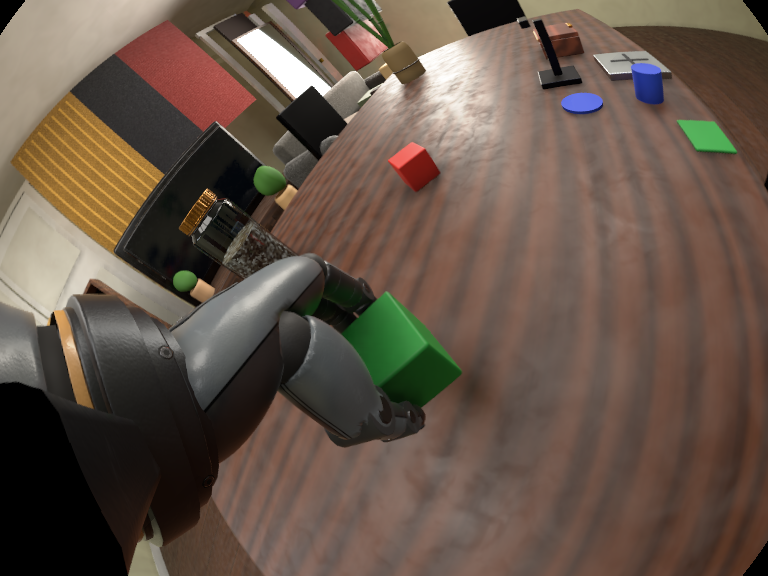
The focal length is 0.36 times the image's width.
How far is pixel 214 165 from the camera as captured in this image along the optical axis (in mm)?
1798

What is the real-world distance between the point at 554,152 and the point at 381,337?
31.9 cm

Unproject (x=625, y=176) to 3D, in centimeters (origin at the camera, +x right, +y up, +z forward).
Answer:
(25.8, 11.9, 19.9)

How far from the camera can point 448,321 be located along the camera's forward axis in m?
0.255

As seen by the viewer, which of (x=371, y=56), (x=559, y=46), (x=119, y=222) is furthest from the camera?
(x=371, y=56)

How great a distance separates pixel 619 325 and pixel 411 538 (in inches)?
9.23

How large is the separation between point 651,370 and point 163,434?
0.248 m

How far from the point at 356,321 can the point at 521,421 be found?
14.1cm

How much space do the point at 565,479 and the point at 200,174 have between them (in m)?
2.453

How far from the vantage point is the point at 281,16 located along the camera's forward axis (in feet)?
7.269

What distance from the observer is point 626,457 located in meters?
0.108

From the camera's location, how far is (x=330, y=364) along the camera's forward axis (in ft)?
0.280

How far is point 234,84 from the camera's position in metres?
2.059

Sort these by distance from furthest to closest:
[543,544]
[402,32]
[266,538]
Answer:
1. [402,32]
2. [266,538]
3. [543,544]

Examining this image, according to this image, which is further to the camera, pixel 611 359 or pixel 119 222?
pixel 119 222

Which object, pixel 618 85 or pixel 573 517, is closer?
pixel 573 517

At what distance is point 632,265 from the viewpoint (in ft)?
0.544

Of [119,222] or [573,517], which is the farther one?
[119,222]

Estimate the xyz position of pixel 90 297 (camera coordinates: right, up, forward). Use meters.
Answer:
(-0.065, -0.002, 0.036)

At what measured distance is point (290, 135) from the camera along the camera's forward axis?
194.5 cm

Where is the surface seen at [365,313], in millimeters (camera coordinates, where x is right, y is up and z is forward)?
(-11, -15, 165)

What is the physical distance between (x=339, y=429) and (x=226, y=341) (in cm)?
5.6

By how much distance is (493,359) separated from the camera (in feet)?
0.689
